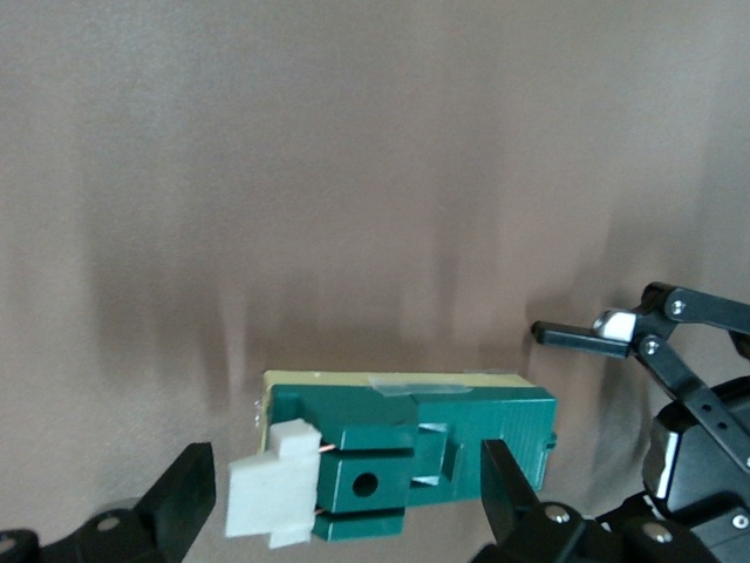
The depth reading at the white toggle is 13.5 centimetres.
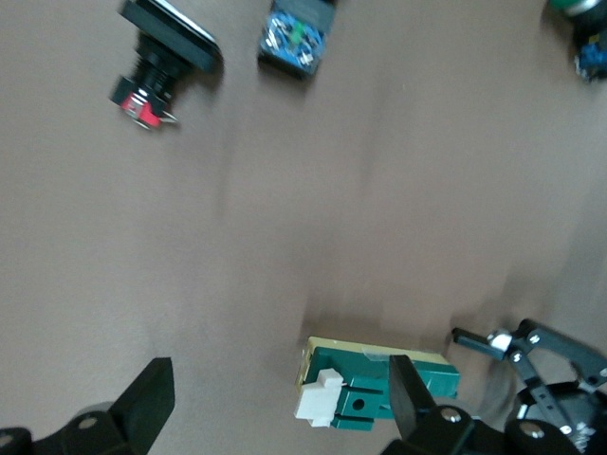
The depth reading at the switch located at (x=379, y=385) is 24.7 centimetres.
